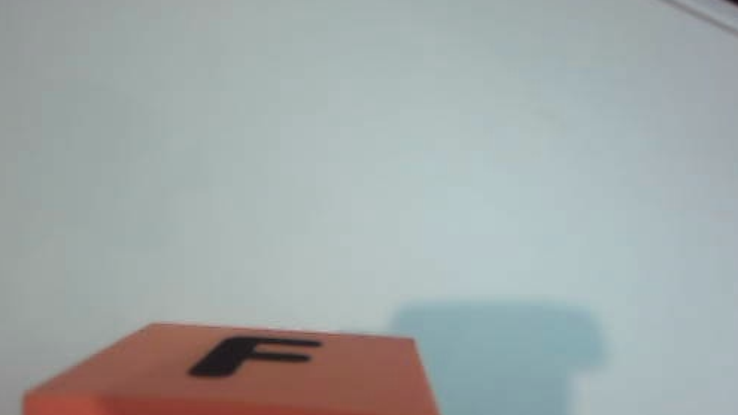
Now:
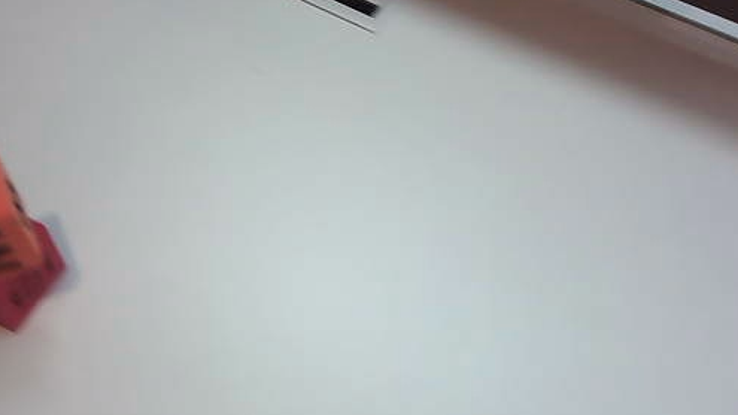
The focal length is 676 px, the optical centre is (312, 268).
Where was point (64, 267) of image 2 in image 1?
out of view
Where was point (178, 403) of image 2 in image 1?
out of view
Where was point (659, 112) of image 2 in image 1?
out of view
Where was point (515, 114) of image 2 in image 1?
out of view
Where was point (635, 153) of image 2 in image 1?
out of view
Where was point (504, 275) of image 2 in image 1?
out of view
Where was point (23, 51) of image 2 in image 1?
[194, 81]
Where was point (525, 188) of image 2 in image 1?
out of view
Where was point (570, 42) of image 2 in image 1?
out of view
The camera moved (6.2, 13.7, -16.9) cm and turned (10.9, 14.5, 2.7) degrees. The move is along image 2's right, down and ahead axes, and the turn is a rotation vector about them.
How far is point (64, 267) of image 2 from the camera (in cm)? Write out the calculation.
In image 1: out of view, so can't triangulate
Estimated depth ≈ 42.5 cm
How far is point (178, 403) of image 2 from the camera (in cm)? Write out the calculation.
In image 1: out of view, so can't triangulate
Estimated depth ≈ 38.8 cm
